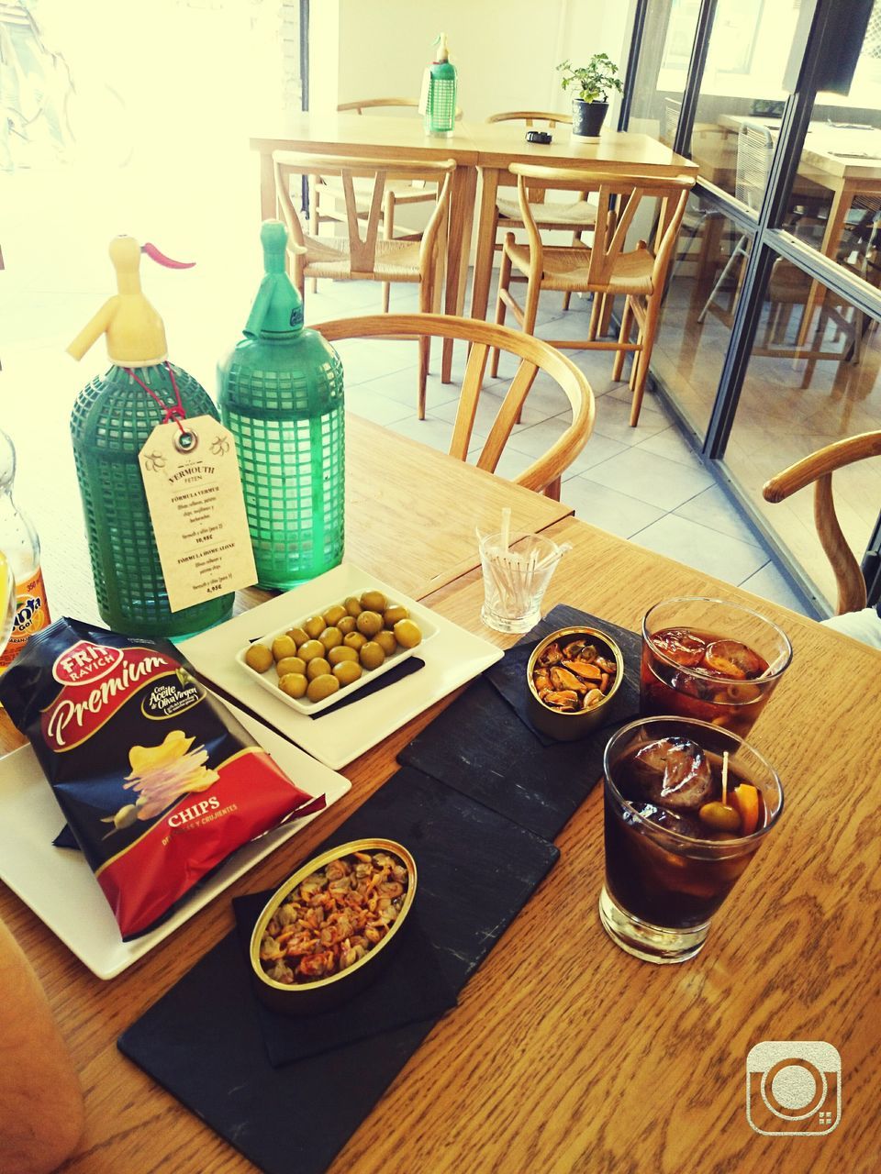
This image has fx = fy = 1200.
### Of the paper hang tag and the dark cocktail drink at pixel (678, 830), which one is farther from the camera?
the paper hang tag

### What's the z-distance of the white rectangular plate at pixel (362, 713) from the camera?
about 74.1 cm

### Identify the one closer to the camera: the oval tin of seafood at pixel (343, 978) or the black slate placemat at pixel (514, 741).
the oval tin of seafood

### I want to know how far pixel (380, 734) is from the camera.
about 72.6 cm

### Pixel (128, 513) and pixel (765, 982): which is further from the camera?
pixel (128, 513)

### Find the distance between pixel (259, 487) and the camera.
about 81.3 cm

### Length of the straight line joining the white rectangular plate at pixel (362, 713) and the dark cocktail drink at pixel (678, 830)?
about 22.9 cm

